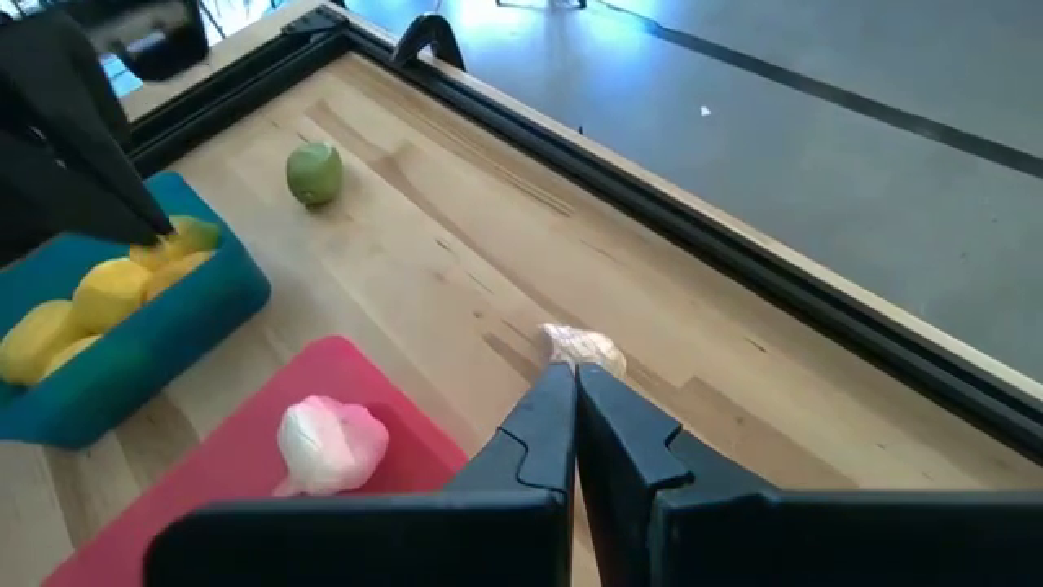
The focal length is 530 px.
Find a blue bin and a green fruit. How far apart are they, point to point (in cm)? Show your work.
Blue bin: at (59, 413), depth ≈ 32.6 cm
Green fruit: at (313, 163), depth ≈ 43.1 cm
Difference in the image plane ≈ 21.5 cm
Depth difference = 43.1 − 32.6 = 10.5 cm
Distance = √(difference in the image plane² + depth difference²) = √(21.5² + 10.5²) = 23.9 cm
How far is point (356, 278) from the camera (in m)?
0.401
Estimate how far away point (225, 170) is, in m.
0.508
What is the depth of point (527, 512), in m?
0.034
